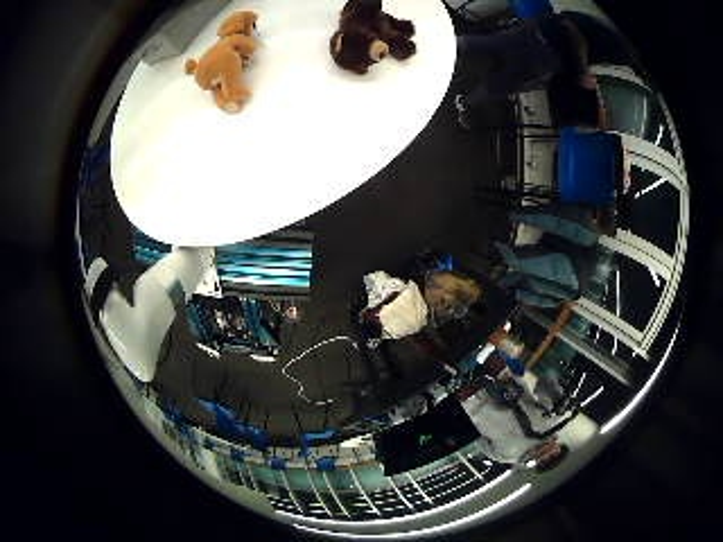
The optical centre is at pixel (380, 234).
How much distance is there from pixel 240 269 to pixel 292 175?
0.265 metres

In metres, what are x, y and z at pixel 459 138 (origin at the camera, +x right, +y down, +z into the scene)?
(0.651, -0.767, 1.242)

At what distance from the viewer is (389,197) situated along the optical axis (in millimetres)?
1145

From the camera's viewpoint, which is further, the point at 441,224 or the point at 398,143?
the point at 441,224

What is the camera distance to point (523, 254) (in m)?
0.868

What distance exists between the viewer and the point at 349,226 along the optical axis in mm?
1096

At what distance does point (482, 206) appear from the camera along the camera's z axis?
1537 mm

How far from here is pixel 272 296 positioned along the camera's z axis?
36.3 cm

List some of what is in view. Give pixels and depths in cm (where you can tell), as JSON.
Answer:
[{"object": "white table", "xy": [283, 136], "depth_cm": 23.8}, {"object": "dark brown toy", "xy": [371, 35]}]

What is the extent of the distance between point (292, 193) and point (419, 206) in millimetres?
1078

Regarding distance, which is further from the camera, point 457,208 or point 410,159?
point 457,208

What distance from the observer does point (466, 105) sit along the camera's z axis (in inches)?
44.77

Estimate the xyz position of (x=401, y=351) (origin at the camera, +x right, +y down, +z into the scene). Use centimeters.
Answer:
(16.1, 101.5, 124.4)

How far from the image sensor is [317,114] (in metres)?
0.244

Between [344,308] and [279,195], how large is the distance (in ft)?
3.880

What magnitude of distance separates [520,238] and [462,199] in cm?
111.6

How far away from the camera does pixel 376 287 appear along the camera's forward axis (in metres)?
1.056

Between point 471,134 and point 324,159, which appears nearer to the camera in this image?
point 324,159
